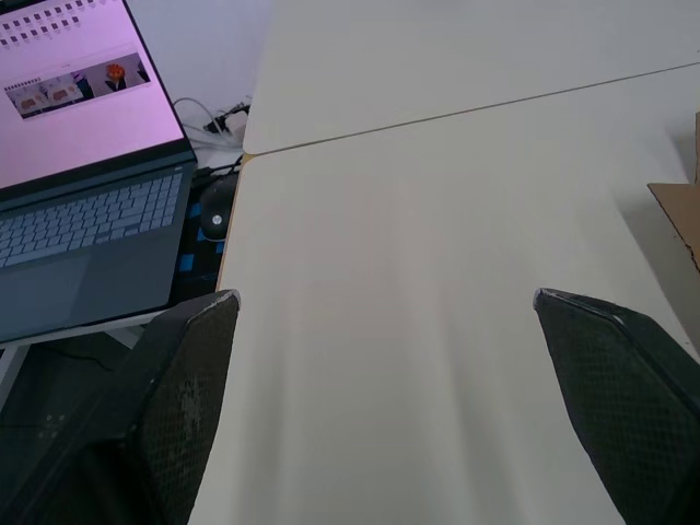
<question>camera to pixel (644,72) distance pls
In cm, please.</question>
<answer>29cm</answer>
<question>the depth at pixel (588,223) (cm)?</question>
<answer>23cm</answer>
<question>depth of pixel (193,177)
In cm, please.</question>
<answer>60cm</answer>
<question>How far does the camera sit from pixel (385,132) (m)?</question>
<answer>0.33m</answer>
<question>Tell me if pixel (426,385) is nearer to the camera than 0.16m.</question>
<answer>Nope</answer>
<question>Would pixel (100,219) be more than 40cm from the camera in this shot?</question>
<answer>Yep</answer>
